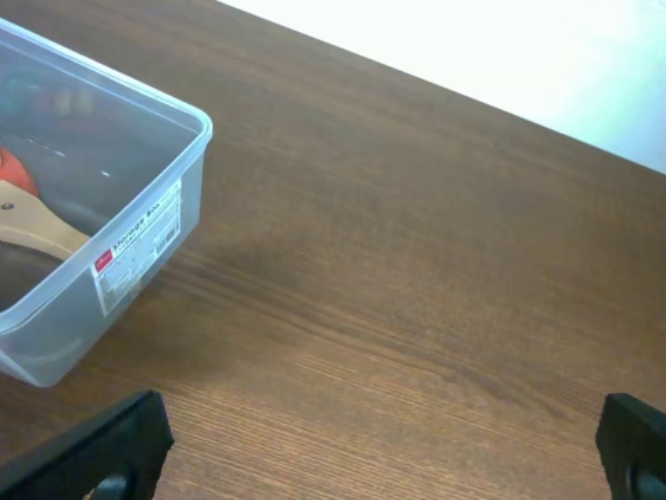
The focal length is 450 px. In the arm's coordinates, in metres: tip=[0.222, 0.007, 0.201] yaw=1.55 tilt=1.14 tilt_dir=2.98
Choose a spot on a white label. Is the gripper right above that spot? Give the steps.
White label: at (125, 261)
Going straight down, the gripper lands: below the picture
Offset right in the picture ≈ -0.114 m
Offset up in the picture ≈ 0.131 m
Picture right, in the arm's axes = (cos(yaw), sin(yaw)) = (cos(1.55), sin(1.55)) = (0.021, 1.000)
Picture up, in the arm's axes = (-sin(yaw), cos(yaw)) = (-1.000, 0.021)
Move = offset right × picture right + offset up × picture up = -0.114 × (0.021, 1.000) + 0.131 × (-1.000, 0.021) = (-0.133, -0.111) m
Target = tip + move = (0.222, 0.007) + (-0.133, -0.111) = (0.089, -0.104) m
Length of the move = √((-0.133)² + (-0.111)²) = 0.173 m
Lined up (within 0.02 m)? 0.173 ≥ 0.02, so no
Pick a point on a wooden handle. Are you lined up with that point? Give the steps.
Wooden handle: at (17, 220)
Going straight down, the gripper lands: below the picture
Offset right in the picture ≈ -0.203 m
Offset up in the picture ≈ 0.176 m
Picture right, in the arm's axes = (cos(yaw), sin(yaw)) = (cos(1.55), sin(1.55)) = (0.021, 1.000)
Picture up, in the arm's axes = (-sin(yaw), cos(yaw)) = (-1.000, 0.021)
Move = offset right × picture right + offset up × picture up = -0.203 × (0.021, 1.000) + 0.176 × (-1.000, 0.021) = (-0.180, -0.199) m
Target = tip + move = (0.222, 0.007) + (-0.180, -0.199) = (0.042, -0.192) m
Length of the move = √((-0.180)² + (-0.199)²) = 0.268 m
Lined up (within 0.02 m)? 0.268 ≥ 0.02, so no
